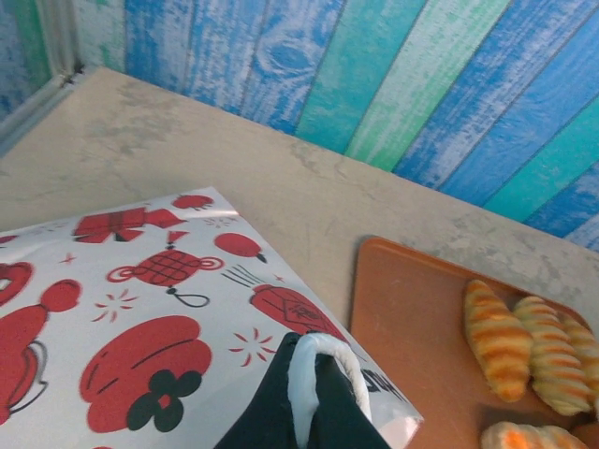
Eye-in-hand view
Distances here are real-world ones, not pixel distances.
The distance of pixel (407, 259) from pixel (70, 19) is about 591 mm.
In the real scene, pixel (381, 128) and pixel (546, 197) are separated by 333 mm, point to point.
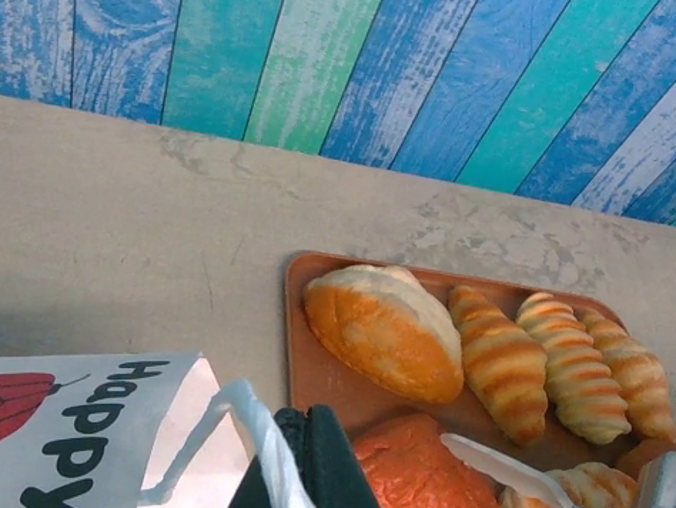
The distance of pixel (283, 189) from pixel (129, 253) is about 186 mm.
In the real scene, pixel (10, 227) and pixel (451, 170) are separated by 514 mm, point to point.
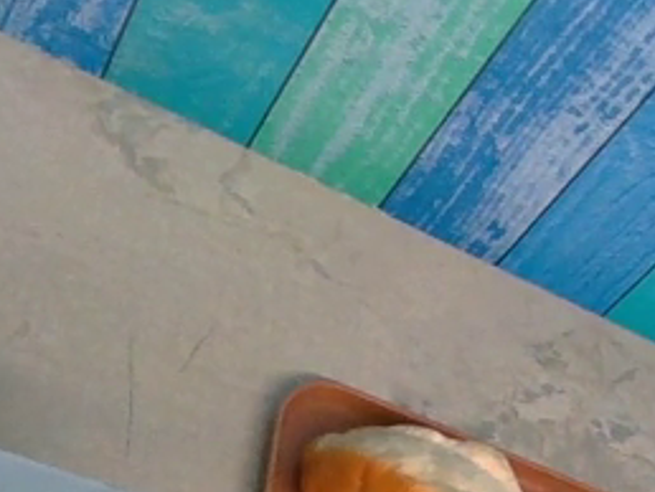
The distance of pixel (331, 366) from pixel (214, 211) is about 109 mm.
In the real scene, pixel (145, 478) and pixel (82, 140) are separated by 201 mm, point to point.
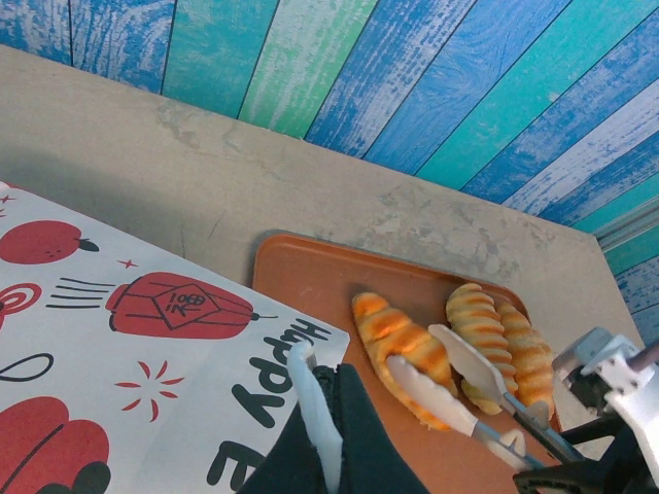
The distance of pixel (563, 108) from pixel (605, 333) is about 412 mm.
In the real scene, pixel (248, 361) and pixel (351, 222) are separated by 344 mm, point to point.
